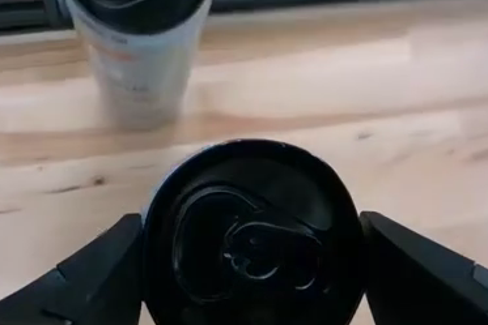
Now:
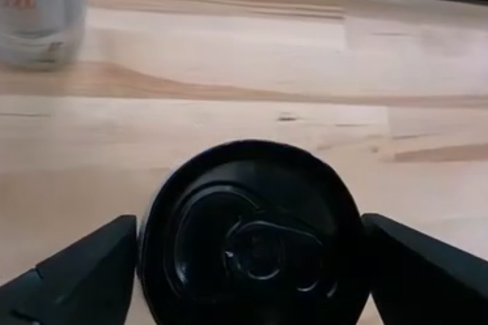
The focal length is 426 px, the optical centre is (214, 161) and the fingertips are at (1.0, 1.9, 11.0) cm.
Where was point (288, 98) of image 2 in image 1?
[364, 117]
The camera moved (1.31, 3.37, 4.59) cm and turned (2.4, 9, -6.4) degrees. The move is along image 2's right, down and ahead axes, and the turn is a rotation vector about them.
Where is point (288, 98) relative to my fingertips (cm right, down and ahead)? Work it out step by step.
In image 1: (364, 117)
Lens distortion: small
Corrected for the turn = (364, 117) rotated by (-2.4, -9, 6.4) degrees = (295, 149)
Parallax in y = 149 - 98 = 51 px
Pixels from centre = 149 - 161 = -12 px
Depth = (focal length * move down - pixels from centre * move ahead) / parallax = (426 * 3.37 - (-12) * 4.59) / 51 = (1435.62 - (-55.08)) / 51 = 1490.7 / 51 = 29.2 cm
Right of the camera = (x - centre x) * depth / focal length = (288 - 214) * 29.2 / 426 = 5.1 cm
Down from the camera = (y - centre y) * depth / focal length = (98 - 161) * 29.2 / 426 = -4.3 cm
From the fingertips = (right, down, depth) - fingertips = (5.1, -4.3, 29.2) - (1.0, 1.9, 11.0) = (4.1, -6.2, 18.2) cm
Between the fingers? no
